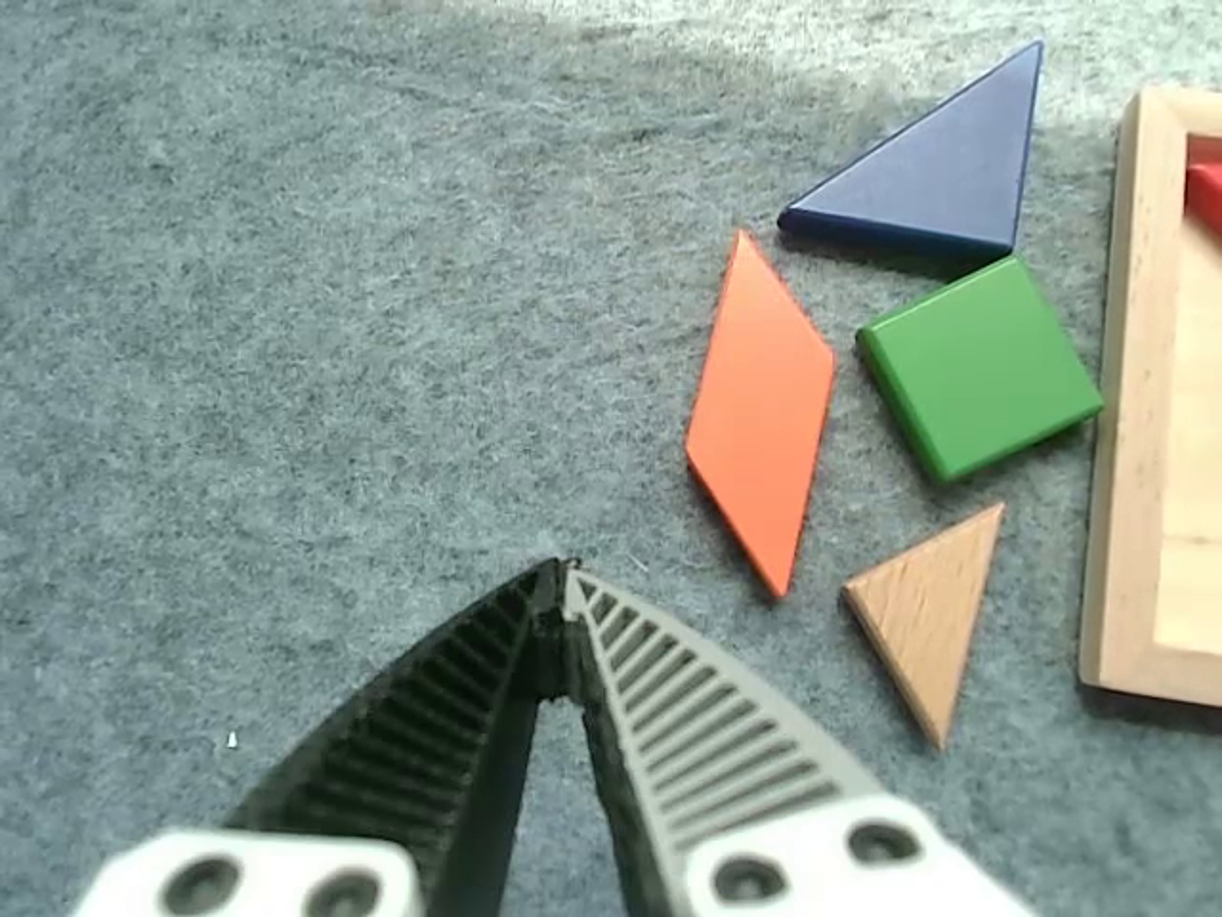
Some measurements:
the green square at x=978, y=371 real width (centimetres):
4
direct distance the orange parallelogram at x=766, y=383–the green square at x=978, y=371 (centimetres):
4
